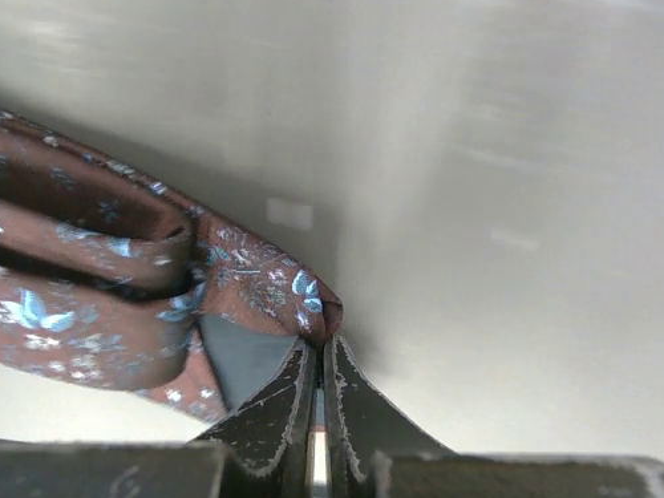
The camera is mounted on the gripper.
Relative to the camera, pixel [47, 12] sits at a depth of 0.12 meters.
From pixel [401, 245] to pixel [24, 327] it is 0.10 meters.
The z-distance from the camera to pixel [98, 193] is 0.13 meters.
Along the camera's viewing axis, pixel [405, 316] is 0.16 meters out.
